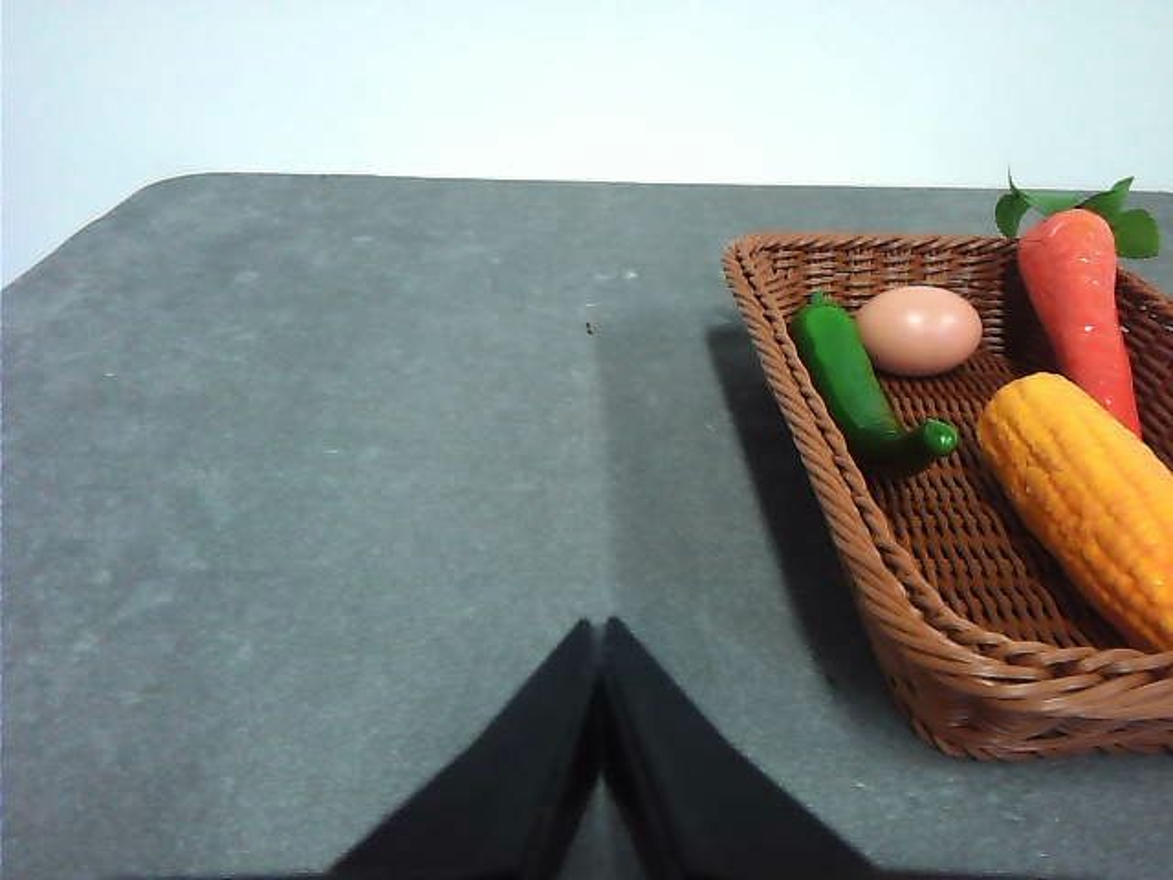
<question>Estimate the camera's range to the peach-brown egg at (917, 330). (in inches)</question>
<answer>Approximately 15.5 inches.</answer>
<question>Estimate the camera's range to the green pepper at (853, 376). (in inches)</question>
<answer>Approximately 14.2 inches.</answer>
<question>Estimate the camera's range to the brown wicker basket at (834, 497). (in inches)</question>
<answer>Approximately 9.8 inches.</answer>
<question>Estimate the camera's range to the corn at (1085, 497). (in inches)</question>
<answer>Approximately 10.8 inches.</answer>
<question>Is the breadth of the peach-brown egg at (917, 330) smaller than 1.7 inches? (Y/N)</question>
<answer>N</answer>
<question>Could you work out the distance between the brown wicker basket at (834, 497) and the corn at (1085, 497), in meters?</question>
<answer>Around 0.092 meters.</answer>
